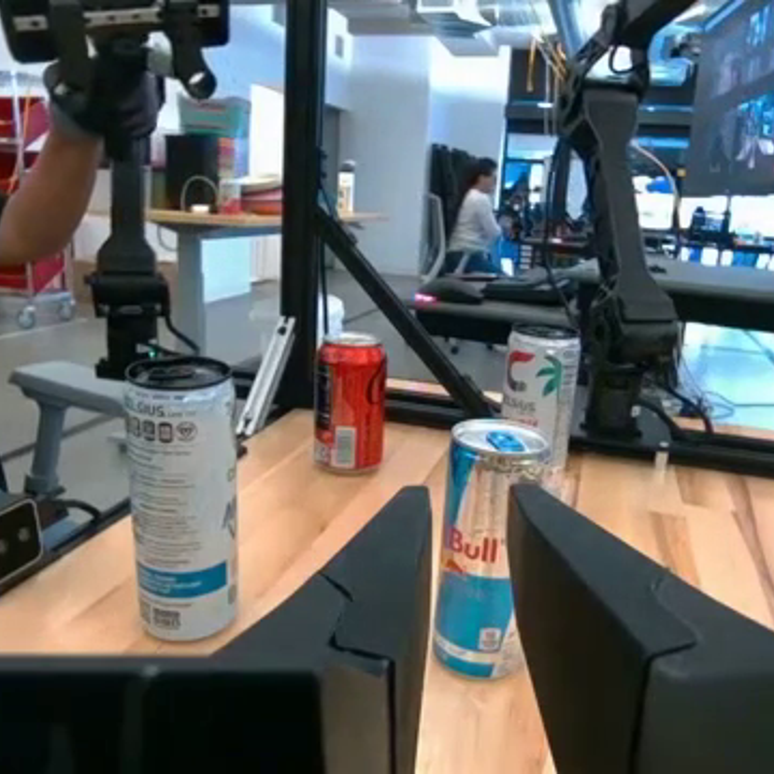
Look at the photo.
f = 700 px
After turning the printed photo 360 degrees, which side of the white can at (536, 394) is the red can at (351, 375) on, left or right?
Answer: Left
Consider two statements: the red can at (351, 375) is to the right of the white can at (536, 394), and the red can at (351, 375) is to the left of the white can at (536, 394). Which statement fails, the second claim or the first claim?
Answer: The first claim
